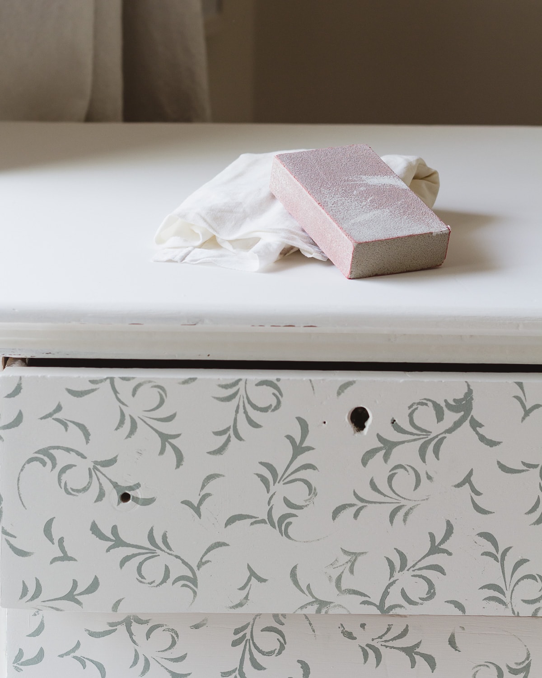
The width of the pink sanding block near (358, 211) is six centimetres.
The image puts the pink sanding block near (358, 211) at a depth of sixty-two centimetres.
